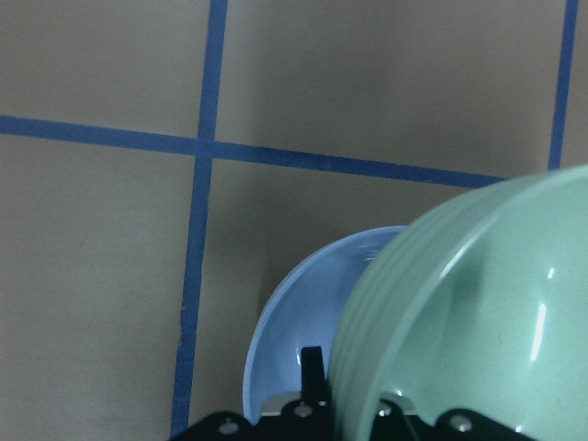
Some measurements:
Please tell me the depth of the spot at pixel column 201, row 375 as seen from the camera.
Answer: approximately 10.1 inches
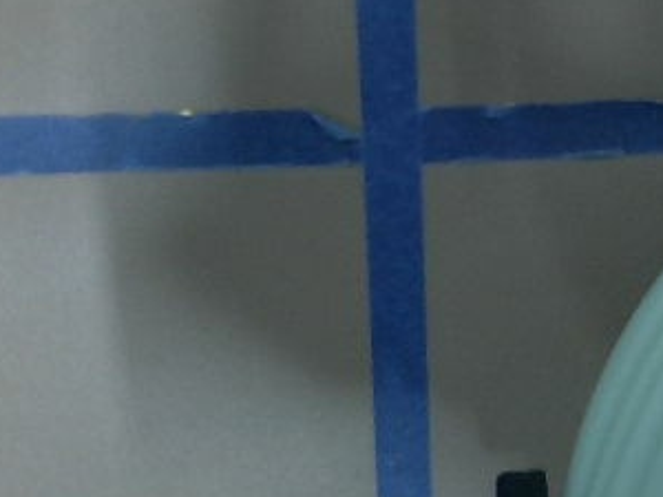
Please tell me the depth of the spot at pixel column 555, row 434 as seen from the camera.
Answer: approximately 7.3 inches
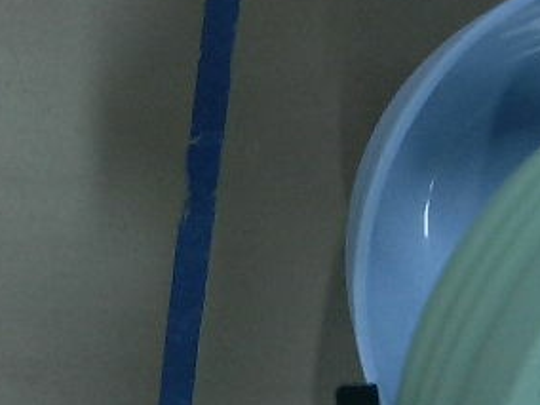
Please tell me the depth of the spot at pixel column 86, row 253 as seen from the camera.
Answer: approximately 10.3 inches
